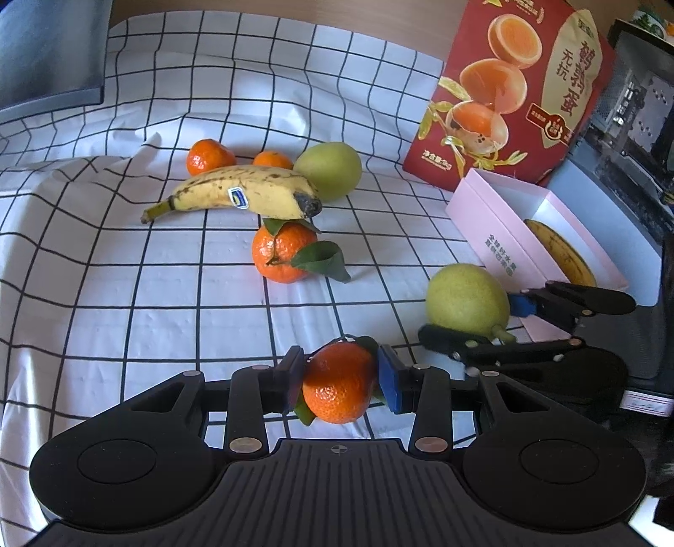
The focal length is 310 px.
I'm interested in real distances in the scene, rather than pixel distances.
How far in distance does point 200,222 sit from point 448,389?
23.0 cm

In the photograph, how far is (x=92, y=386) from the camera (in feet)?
0.435

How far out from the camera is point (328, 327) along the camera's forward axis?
21.0 cm

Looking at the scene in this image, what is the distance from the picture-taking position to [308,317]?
0.211 m

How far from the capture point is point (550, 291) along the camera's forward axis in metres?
0.197

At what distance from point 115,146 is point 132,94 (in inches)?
2.61

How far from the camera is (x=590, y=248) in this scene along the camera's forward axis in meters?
0.335

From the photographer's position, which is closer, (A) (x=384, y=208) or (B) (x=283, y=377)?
(B) (x=283, y=377)

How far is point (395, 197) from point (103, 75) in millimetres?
331

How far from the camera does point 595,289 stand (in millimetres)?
170

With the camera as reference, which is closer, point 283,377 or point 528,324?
point 283,377

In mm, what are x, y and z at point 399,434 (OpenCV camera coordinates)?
(37, 94, 168)

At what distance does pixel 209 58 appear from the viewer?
26.4cm

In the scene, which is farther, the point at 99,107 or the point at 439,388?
the point at 99,107

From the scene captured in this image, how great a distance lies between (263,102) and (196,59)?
9.7 cm

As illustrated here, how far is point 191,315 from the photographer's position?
0.610 ft

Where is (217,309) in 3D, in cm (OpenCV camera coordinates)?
(-7.9, 2.1, 19.5)

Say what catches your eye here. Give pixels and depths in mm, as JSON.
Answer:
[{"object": "pink box", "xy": [488, 235], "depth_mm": 301}, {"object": "cloth", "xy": [126, 294], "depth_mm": 179}, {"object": "red egg-snack carton", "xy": [510, 92], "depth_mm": 295}, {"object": "banana", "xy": [239, 195], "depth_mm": 211}, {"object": "leafy tangerine", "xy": [282, 252], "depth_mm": 195}]
